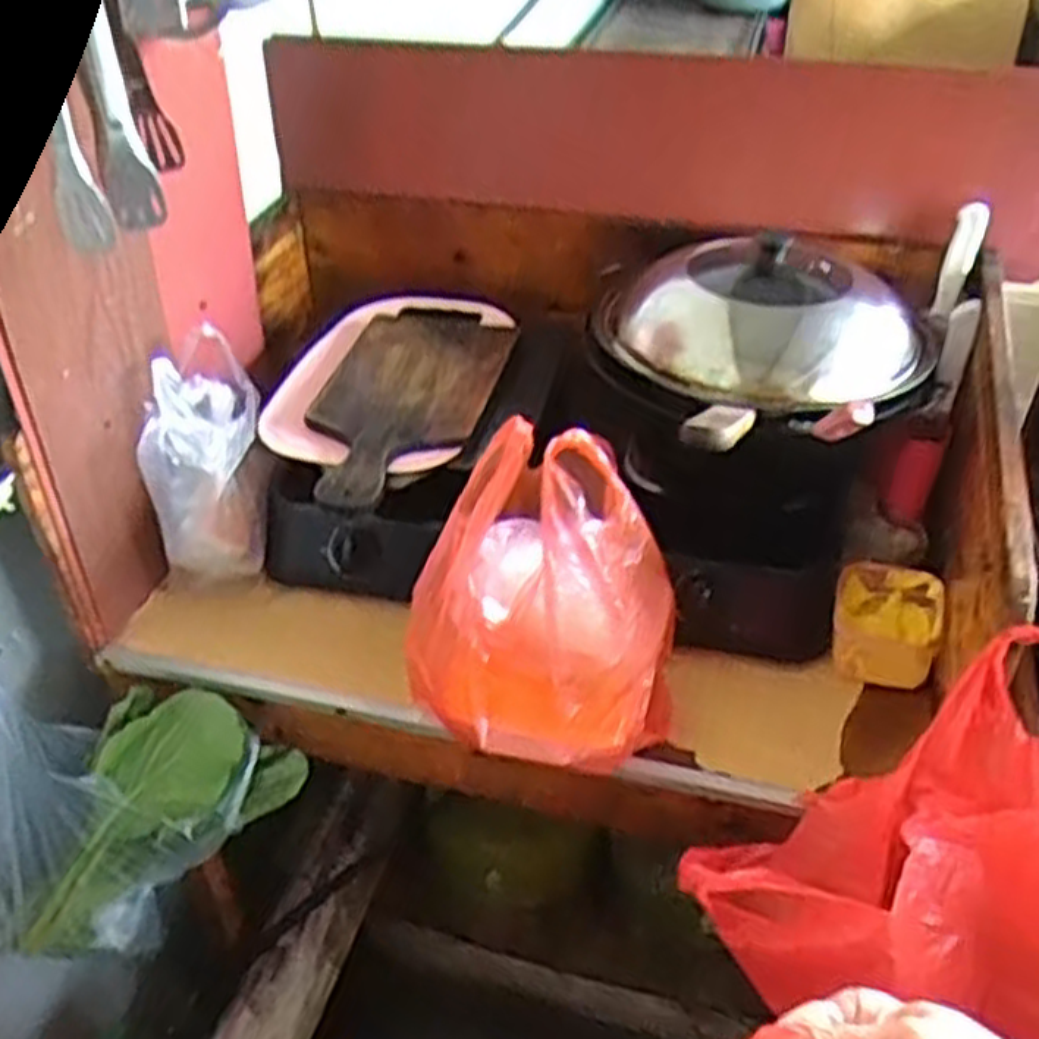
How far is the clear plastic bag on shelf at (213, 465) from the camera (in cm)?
108.3
